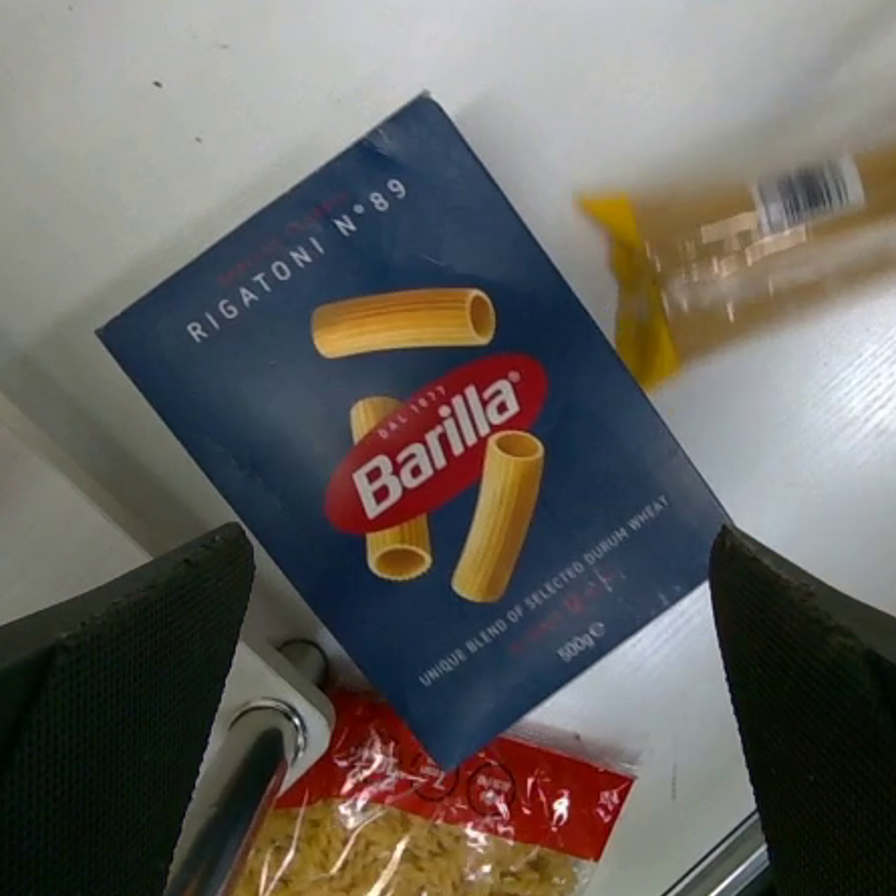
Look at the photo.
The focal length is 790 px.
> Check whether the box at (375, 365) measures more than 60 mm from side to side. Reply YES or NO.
YES.
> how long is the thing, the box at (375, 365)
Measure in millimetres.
190
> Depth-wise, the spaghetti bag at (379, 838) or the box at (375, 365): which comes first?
box
